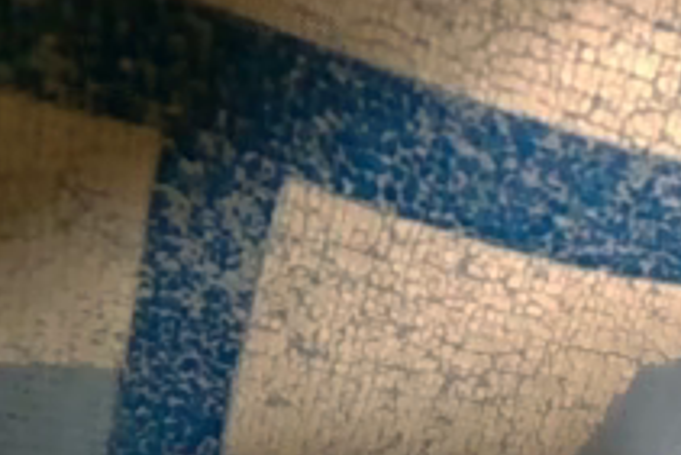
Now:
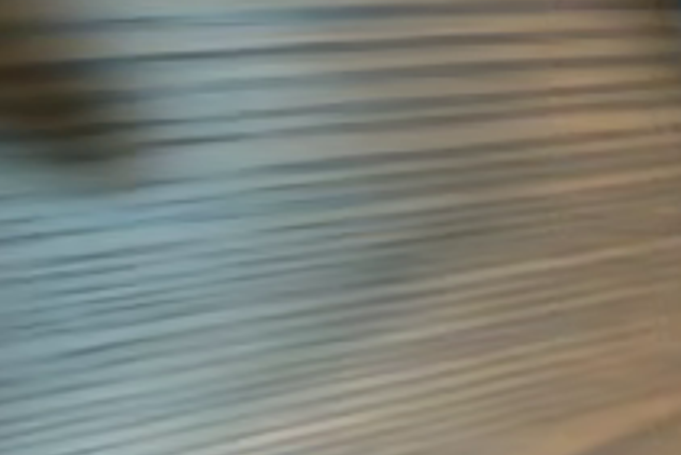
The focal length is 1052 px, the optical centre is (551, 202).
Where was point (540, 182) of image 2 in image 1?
out of view
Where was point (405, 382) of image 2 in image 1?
out of view
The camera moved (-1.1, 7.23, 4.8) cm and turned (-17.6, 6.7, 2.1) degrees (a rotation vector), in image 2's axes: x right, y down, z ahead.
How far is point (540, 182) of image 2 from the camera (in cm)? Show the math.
In image 1: out of view, so can't triangulate
Depth ≈ 13.2 cm
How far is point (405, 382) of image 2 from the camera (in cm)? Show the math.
In image 1: out of view, so can't triangulate
Depth ≈ 14.6 cm
